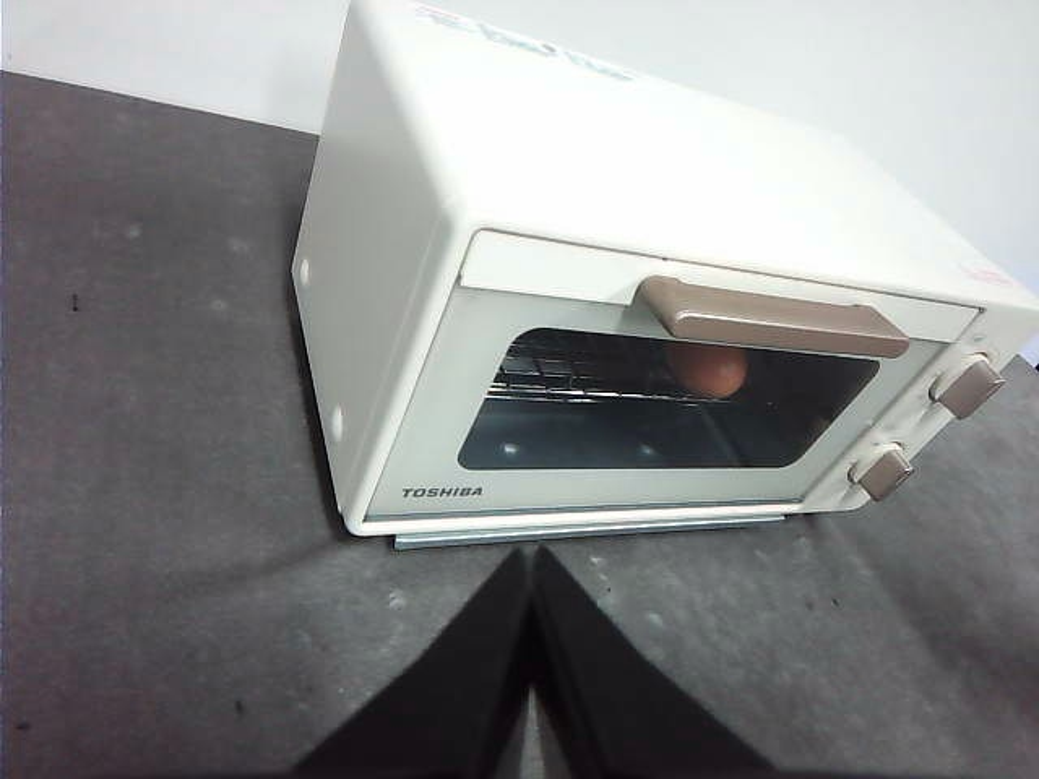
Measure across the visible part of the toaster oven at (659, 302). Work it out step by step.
True span ≈ 27.6 cm
Endpoints: (600, 531), (712, 97)
Apparent span = √((712 − 600)² + (531 − 97)²) = 448 px
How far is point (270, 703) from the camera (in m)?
0.307
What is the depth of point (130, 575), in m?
0.325
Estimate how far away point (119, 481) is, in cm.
35.7
